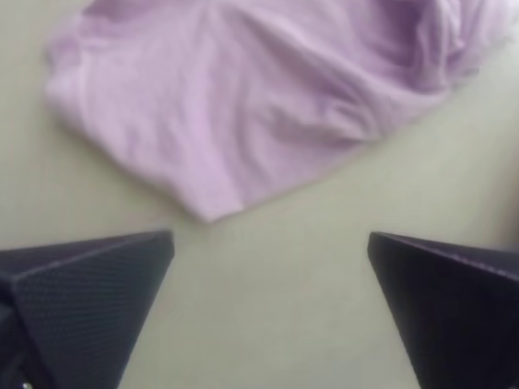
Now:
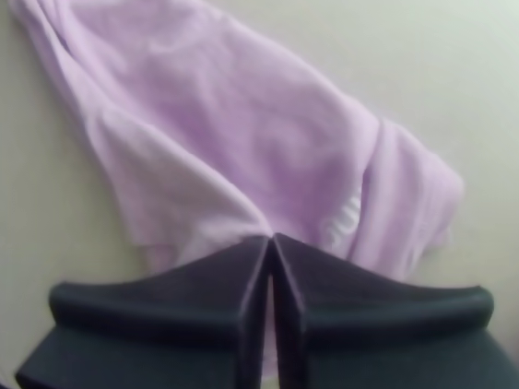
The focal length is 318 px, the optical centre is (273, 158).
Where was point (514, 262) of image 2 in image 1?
[493, 96]
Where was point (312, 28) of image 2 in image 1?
out of view
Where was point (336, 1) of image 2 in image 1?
out of view
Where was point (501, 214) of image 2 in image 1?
[475, 54]
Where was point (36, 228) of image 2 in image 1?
[13, 105]
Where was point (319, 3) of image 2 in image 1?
out of view
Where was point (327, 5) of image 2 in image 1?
out of view
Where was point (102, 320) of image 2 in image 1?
on the gripper
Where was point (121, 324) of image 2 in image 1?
on the gripper
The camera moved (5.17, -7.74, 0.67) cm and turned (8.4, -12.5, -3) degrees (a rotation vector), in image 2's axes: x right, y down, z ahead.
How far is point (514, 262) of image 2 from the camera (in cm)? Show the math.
Same point in image 1: (493, 96)
Lens distortion: too large to triangulate
Depth by eye ≈ 15.1 cm
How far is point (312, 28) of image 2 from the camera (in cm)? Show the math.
Same point in image 1: out of view, so can't triangulate
Depth by eye ≈ 19.2 cm
